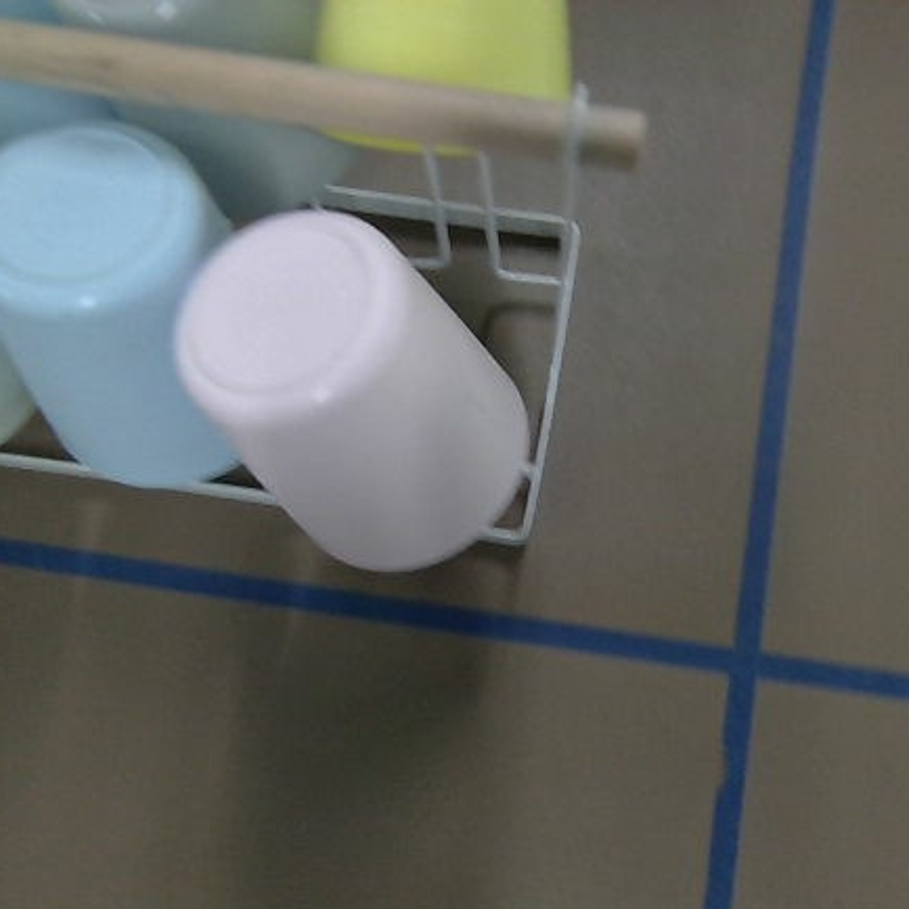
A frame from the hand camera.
width across the cup @ (359, 398) (centimeters): 6.2
the cup @ (359, 398) span (centimeters): 9.9
depth of the cup @ (359, 398) (centimeters): 21.8
